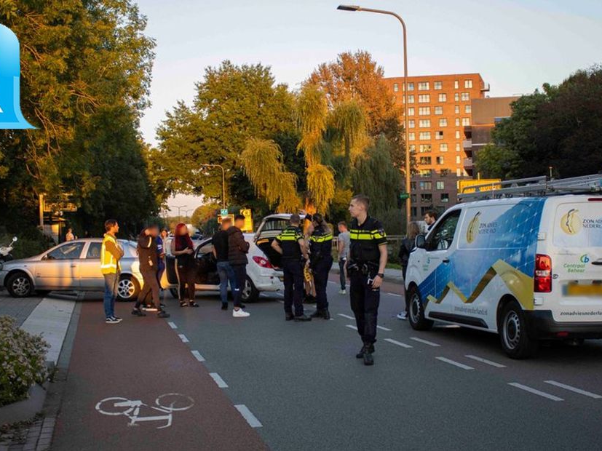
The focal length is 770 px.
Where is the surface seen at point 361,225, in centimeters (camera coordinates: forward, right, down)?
(972, 77, 0)

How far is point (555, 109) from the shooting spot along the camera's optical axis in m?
54.7

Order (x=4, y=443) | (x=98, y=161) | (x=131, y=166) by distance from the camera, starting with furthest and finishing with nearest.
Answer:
(x=131, y=166)
(x=98, y=161)
(x=4, y=443)

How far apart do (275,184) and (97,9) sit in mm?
17494

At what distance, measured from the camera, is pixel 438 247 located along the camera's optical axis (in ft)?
38.9

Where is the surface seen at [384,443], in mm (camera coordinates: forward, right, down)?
(5968, 651, 1695)

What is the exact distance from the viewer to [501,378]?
8.45m

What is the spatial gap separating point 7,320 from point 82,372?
1.38 m

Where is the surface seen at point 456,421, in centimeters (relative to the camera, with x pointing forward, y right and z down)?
(660, 134, 169)

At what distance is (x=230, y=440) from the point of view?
617 centimetres

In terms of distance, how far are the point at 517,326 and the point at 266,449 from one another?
15.4 feet

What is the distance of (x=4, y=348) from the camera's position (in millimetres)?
7180

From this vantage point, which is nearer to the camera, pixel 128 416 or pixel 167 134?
pixel 128 416

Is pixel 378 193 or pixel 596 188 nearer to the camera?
pixel 596 188

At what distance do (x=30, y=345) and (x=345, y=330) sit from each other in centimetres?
588

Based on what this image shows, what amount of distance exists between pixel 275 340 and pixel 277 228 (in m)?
11.3

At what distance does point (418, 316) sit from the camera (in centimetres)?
1241

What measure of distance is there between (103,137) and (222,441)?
67.0 feet

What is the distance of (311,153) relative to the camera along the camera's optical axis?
42159mm

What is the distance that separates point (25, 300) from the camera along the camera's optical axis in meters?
18.9

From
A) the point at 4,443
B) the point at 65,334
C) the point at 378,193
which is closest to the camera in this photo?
the point at 4,443

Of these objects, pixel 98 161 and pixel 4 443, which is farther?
pixel 98 161

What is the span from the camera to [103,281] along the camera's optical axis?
63.1 feet
